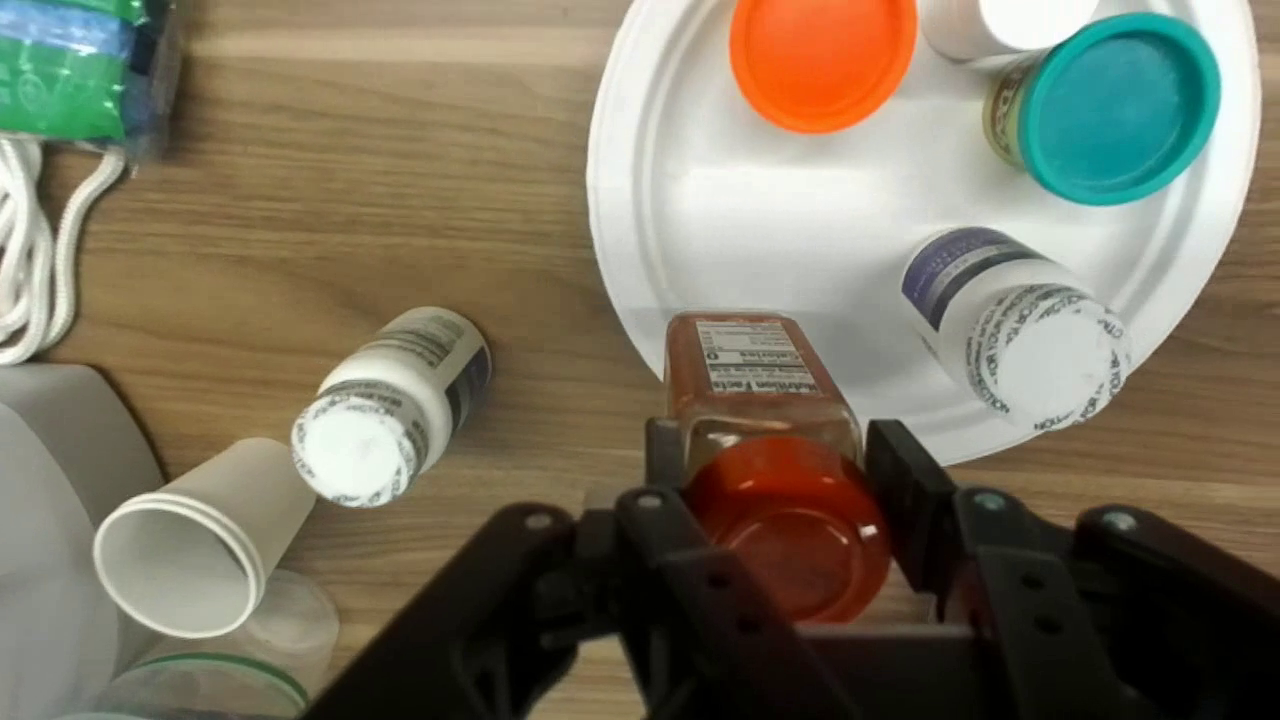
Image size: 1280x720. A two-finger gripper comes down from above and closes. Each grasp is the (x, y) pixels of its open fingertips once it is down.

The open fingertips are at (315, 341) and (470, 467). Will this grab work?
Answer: Yes

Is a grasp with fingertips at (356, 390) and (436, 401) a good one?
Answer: No

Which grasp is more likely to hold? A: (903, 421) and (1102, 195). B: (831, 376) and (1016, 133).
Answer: A

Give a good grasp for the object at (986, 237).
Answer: [[929, 401], [1094, 240]]

